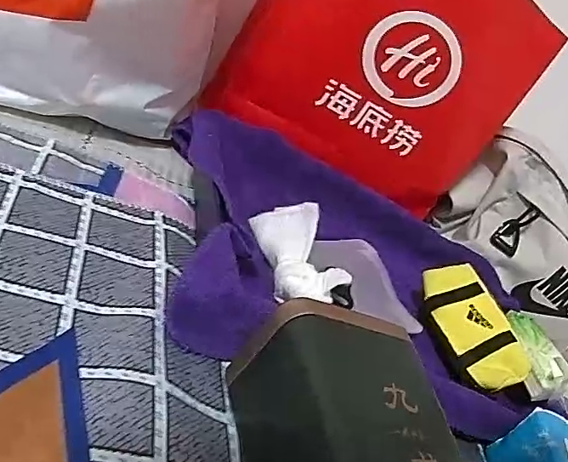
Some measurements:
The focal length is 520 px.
Operator: Do you see a red paper bag anywhere? (yes/no)
Robot: yes
Operator: Where in the image do you see a grey Nike bag, and how far from the camera (in centimeters)?
Robot: <537, 256>, 53 centimeters
Operator: What's the camera's distance to pixel <460, 433>? Measure in centimeters. A rough figure will do. Just the number.
Robot: 33
Operator: i need the depth for the dark green box near <350, 443>
Measure in centimeters. A rough figure will do. Just the number.
Robot: 17
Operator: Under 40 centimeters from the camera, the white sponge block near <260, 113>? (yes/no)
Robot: not visible
